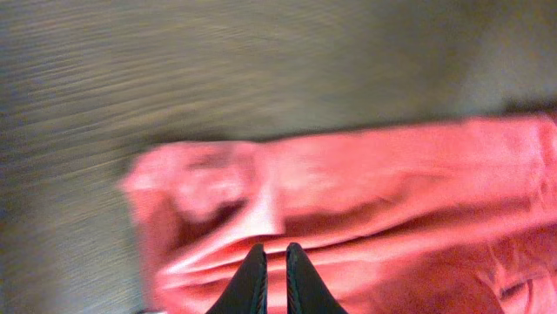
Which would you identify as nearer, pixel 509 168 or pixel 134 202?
pixel 134 202

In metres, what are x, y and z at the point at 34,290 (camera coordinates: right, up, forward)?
(-0.136, -0.073, 0.156)

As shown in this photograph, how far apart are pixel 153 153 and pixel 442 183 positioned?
0.206 metres

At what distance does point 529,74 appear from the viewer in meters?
0.239

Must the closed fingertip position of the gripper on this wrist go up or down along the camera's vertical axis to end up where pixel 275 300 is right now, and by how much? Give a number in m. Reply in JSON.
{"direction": "down", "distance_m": 0.057}

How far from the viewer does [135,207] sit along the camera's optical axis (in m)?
0.168

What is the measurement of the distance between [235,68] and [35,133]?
12.1 centimetres

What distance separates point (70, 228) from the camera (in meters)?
0.160

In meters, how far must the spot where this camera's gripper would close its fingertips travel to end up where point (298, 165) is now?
0.097

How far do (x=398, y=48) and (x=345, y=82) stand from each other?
5.2 centimetres

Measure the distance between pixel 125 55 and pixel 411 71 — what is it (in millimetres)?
198

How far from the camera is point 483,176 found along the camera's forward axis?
22.2cm

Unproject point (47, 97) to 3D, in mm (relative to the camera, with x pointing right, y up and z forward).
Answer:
(-133, 35, 160)

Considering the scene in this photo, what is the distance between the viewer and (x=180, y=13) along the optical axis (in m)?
0.178

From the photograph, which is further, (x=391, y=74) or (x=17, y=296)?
(x=391, y=74)

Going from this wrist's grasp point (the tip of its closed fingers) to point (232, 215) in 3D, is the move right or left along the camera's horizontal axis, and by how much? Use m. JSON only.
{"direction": "left", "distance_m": 0.027}

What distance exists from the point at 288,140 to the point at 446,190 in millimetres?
130

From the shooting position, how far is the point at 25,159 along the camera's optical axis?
157mm

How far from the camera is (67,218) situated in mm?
160

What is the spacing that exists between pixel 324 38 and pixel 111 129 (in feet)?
0.494

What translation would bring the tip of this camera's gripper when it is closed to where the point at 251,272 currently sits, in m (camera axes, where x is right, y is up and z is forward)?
(-0.006, 0.004, -0.023)

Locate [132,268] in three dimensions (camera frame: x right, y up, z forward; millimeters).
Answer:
(-87, -66, 167)

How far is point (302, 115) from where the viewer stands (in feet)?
0.634

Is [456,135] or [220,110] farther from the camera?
[456,135]

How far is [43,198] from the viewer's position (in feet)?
0.519
